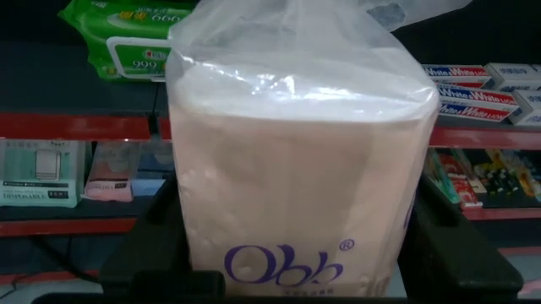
quick q: the toothpaste boxes @ (473, 93) farther from cam than the green wipes pack @ (127, 38)?
1. No 2. Yes
2
nearer the camera? the spot at pixel (87, 126) or the spot at pixel (51, 181)
1. the spot at pixel (51, 181) 2. the spot at pixel (87, 126)
2
Is the spot at pixel (115, 119) further away from the camera than the spot at pixel (63, 252)?
1. No 2. Yes
1
How far off is the spot at pixel (94, 40) from the green wipes pack @ (127, 38)?
1. 4 centimeters 2. 7 centimeters
1
